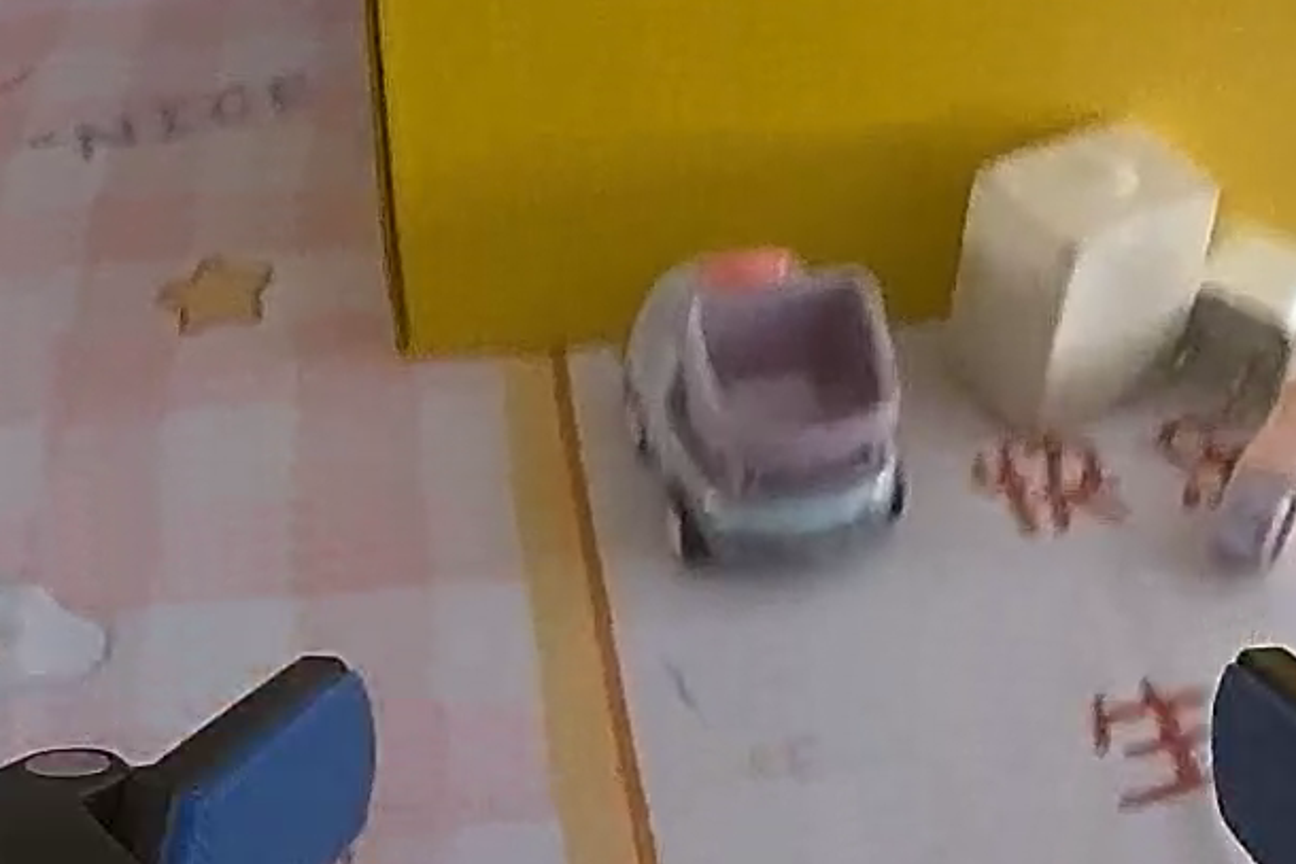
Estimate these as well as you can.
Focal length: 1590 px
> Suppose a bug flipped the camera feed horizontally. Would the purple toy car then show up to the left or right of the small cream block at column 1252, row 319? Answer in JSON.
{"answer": "right"}
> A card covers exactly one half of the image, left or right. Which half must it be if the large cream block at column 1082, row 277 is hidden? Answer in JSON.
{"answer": "right"}
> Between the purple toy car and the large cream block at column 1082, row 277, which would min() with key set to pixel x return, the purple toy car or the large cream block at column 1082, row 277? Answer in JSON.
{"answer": "the purple toy car"}
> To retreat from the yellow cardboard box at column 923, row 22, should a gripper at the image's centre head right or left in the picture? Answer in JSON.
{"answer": "left"}
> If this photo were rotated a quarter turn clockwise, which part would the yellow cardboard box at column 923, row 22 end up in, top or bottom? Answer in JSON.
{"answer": "bottom"}
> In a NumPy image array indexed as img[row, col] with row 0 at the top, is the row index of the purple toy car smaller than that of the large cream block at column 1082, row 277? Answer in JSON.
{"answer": "no"}
